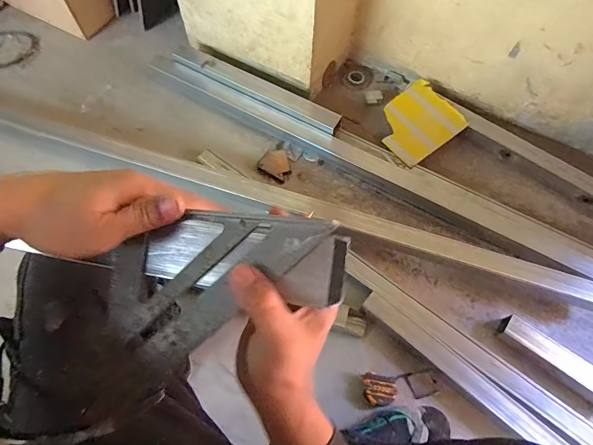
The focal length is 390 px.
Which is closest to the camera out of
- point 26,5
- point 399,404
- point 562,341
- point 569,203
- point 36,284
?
point 36,284

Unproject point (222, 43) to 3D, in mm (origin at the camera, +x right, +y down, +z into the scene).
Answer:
(-214, -513, 1129)

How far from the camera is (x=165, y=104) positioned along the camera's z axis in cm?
114.9

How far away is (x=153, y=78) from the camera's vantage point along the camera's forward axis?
117.3 cm

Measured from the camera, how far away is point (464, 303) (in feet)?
3.001

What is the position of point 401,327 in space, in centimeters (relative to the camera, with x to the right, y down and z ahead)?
(23.0, 22.9, 86.0)

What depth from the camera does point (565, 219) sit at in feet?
3.285

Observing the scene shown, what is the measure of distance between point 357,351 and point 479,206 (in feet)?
1.596

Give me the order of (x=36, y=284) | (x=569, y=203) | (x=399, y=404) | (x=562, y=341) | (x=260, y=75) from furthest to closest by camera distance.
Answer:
1. (x=260, y=75)
2. (x=569, y=203)
3. (x=562, y=341)
4. (x=399, y=404)
5. (x=36, y=284)

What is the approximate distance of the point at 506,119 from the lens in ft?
3.818

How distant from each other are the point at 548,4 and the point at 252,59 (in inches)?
28.17

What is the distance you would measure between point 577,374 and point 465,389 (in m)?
0.249

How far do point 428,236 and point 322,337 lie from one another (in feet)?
2.224

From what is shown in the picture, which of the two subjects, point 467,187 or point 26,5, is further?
point 26,5

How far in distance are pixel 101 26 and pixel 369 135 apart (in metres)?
0.902

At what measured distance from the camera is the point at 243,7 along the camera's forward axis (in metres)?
0.979

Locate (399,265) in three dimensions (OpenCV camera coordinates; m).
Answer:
(0.250, 0.104, 0.953)

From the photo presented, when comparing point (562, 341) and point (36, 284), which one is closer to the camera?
point (36, 284)

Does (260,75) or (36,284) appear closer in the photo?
(36,284)

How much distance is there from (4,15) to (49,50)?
0.797 ft

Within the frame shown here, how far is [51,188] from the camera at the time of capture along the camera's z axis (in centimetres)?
27.5

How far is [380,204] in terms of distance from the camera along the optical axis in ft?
3.376

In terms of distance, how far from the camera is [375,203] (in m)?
1.031
